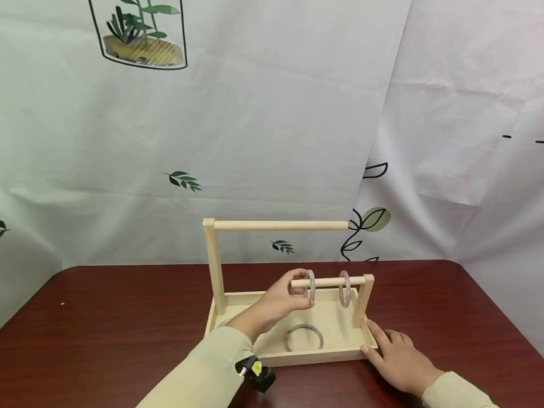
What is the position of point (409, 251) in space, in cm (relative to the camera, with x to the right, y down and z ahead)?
(36.9, 14.2, 69.4)

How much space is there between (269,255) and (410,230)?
0.368m

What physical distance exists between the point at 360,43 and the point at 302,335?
57.5 centimetres

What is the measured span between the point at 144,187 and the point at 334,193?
0.378 m

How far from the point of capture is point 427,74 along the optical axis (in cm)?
48.0

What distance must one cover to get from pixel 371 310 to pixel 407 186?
322mm

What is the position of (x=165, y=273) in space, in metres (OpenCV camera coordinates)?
(-0.244, 0.180, 0.686)

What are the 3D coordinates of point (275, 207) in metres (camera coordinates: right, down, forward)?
(0.009, 0.009, 0.611)

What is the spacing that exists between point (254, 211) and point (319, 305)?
0.869 ft

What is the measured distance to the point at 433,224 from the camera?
0.637 meters

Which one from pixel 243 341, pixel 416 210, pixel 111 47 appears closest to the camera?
pixel 243 341

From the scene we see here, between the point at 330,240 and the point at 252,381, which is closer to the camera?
the point at 252,381

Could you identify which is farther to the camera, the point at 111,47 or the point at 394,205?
the point at 394,205

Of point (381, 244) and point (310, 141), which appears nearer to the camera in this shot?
point (310, 141)

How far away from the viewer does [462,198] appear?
0.554m

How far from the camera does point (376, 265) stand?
2.344ft

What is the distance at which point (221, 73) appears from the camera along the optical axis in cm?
45.3

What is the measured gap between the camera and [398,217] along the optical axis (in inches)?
25.42

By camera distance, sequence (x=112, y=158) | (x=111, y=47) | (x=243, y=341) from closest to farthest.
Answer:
(x=243, y=341)
(x=111, y=47)
(x=112, y=158)

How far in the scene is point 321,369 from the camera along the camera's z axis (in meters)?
0.462

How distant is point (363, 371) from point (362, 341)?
0.220ft

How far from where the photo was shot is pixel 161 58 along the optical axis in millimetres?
439

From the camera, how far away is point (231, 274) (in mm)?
765
